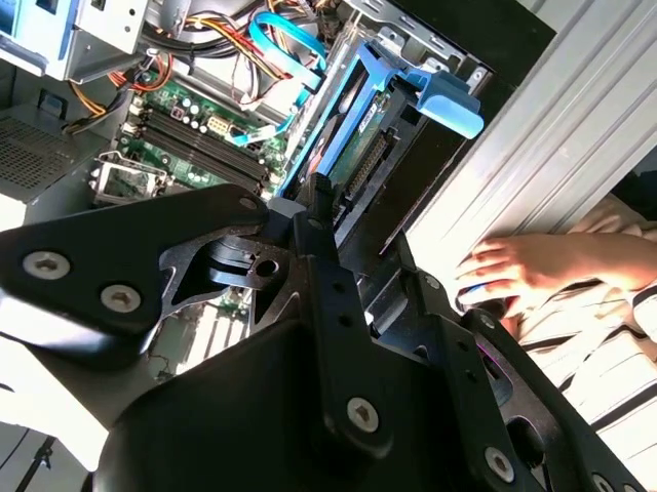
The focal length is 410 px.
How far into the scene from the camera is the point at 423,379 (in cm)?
8.7

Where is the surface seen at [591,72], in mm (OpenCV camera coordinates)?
(272, -177, 414)

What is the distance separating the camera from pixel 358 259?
0.481 ft

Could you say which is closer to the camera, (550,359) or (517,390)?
(517,390)

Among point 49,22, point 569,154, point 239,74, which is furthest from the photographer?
point 569,154

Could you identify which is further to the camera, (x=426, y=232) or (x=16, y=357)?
(x=426, y=232)

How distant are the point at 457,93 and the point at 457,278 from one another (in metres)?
0.436

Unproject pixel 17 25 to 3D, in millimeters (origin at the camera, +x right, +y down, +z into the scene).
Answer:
(-176, -125, 229)

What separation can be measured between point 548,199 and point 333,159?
422 millimetres

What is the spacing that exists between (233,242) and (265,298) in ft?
0.067

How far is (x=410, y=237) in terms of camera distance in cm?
51.2

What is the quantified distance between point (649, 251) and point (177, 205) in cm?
59.5

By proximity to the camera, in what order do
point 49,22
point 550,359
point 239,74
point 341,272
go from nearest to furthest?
point 341,272 → point 49,22 → point 239,74 → point 550,359

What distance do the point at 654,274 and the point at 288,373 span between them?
23.14 inches

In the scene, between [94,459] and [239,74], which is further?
[239,74]

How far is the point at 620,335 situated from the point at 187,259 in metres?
0.693

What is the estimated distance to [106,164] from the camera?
406 mm

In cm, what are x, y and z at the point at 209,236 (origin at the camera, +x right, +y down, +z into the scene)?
(-2.7, -0.2, 9.4)

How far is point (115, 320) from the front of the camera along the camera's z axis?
64 millimetres

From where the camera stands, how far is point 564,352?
64.0 centimetres

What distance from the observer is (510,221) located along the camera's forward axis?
19.81 inches

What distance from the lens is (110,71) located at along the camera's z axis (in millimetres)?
302

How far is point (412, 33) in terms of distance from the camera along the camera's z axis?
0.784 feet
